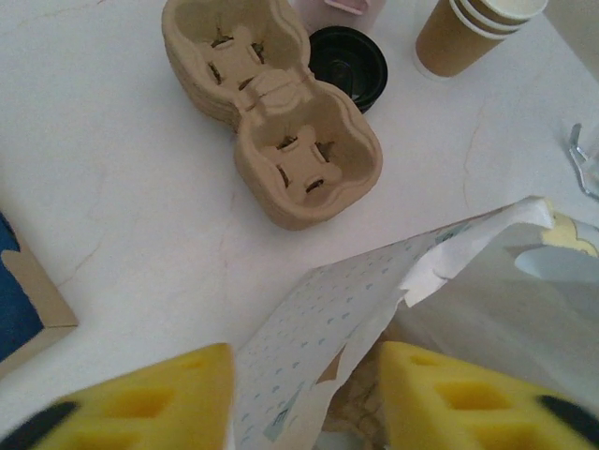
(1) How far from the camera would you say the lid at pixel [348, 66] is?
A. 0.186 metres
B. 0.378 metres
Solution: B.
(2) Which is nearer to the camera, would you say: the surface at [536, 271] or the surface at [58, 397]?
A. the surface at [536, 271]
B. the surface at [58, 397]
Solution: A.
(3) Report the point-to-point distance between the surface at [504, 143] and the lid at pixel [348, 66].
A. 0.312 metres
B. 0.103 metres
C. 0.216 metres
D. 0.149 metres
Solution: C.
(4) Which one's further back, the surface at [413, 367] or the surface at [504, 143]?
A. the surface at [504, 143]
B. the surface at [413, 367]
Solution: A.
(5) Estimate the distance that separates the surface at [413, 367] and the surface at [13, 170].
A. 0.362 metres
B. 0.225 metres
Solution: A.
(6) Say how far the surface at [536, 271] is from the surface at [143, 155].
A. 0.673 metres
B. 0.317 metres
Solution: B.
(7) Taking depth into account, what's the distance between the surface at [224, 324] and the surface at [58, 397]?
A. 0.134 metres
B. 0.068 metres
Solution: A.
